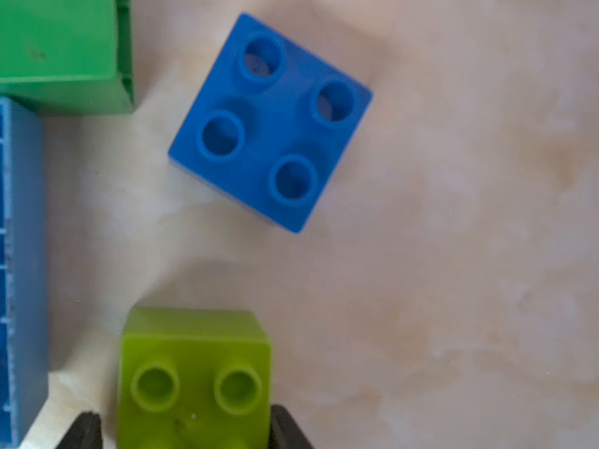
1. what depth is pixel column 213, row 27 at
About 9.5 centimeters.
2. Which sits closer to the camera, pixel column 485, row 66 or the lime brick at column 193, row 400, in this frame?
The lime brick at column 193, row 400 is nearer.
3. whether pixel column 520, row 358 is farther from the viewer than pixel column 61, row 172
Yes
